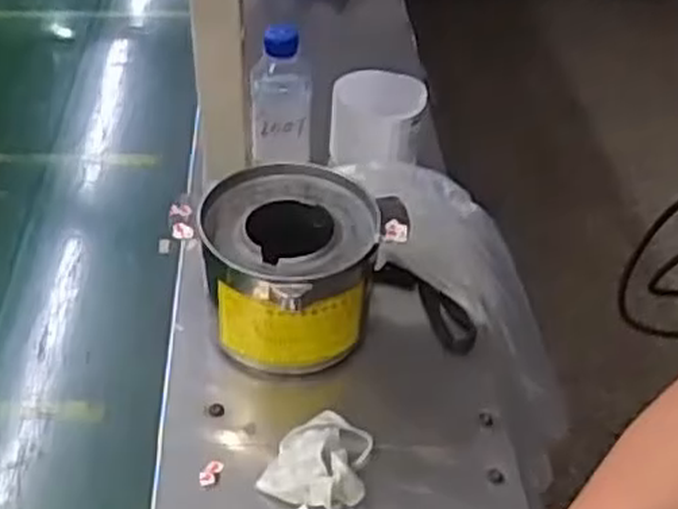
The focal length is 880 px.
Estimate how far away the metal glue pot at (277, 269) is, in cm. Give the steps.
Opposite edges: (288, 163), (288, 375)
Real size ≈ 17.5 cm
Apparent size = 375 - 163 = 212 px
Distance = focal length × real size / apparent size = 880 × 17.5 / 212 = 72.6 cm
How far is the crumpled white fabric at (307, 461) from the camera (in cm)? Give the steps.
Opposite edges: (341, 415), (286, 505)
Real size ≈ 7.7 cm
Apparent size = √((341 - 286)² + (505 - 415)²) = 105 px
Distance = focal length × real size / apparent size = 880 × 7.7 / 105 = 64.5 cm
